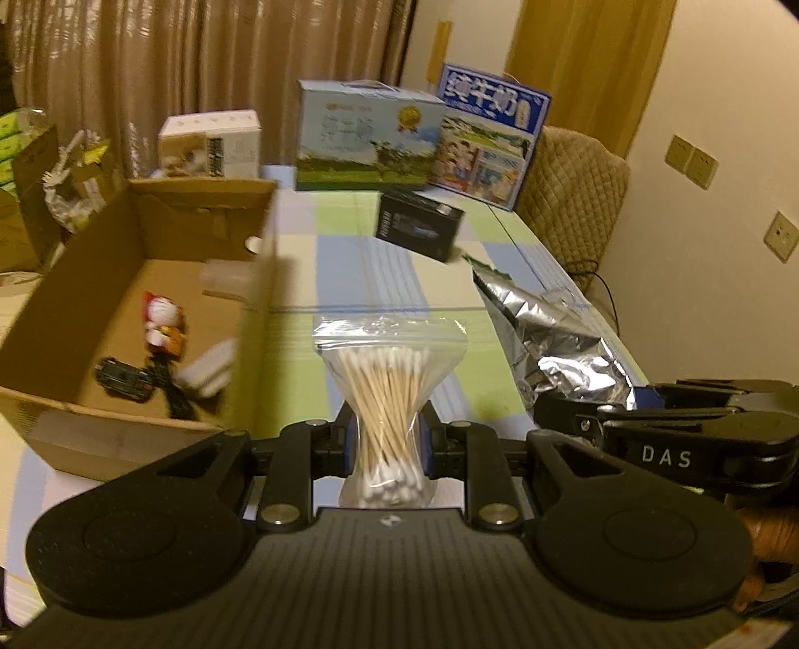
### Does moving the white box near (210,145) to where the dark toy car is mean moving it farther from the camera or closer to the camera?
closer

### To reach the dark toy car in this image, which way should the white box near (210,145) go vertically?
down

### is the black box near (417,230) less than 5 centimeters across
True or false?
false

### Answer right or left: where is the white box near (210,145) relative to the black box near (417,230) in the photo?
left

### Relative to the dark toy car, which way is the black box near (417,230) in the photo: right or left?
right

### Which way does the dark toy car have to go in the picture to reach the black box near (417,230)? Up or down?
up

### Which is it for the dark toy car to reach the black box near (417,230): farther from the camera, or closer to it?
farther

